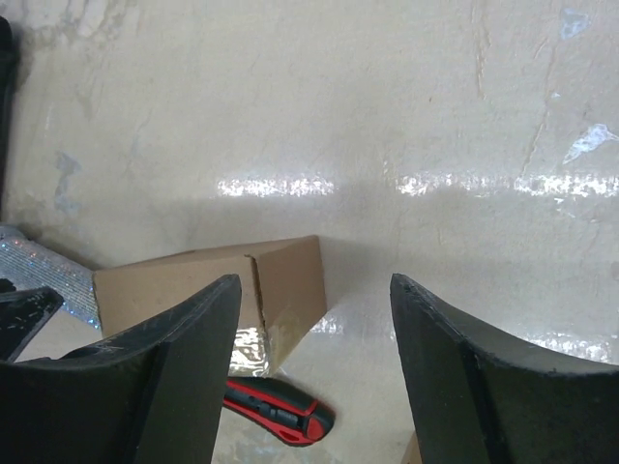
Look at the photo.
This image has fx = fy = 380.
(1) Determine whether pixel (34, 20) is positioned farther from the camera than pixel (338, 38).
a: Yes b: No
Solution: a
(2) Determine whether pixel (258, 426) is positioned farther from the camera than pixel (310, 286).
a: Yes b: No
Solution: a
(3) I'd like the distance from the camera to pixel (384, 321).
a: 28 centimeters b: 39 centimeters
Solution: a
